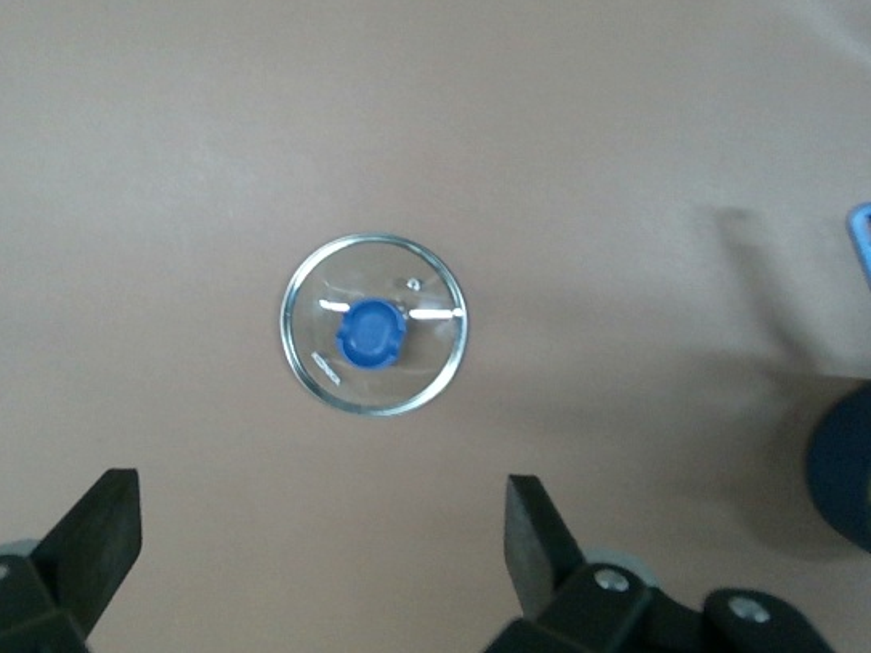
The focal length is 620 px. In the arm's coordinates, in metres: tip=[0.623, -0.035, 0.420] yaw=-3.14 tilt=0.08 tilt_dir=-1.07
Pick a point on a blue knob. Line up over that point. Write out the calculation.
Blue knob: pixel (374, 328)
Where the gripper would land: (368, 340)
Error right in the image: about 0.005 m
Error up in the image: about 0.010 m
Image right, in the arm's axes = (cos(yaw), sin(yaw)) = (cos(-3.14), sin(-3.14)) = (-1.000, -0.002)
Image up, in the arm's axes = (-sin(yaw), cos(yaw)) = (0.002, -1.000)
Move = error right * image right + error up * image up = 0.005 * (-1.000, -0.002) + 0.010 * (0.002, -1.000) = (-0.005, -0.010) m
Target = tip + move = (0.623, -0.035) + (-0.005, -0.010) = (0.618, -0.045) m
Length of the move = sqrt((-0.005)^2 + (-0.010)^2) = 0.011 m
Lined up before moving (within 0.02 m)? 0.011 < 0.02, so yes
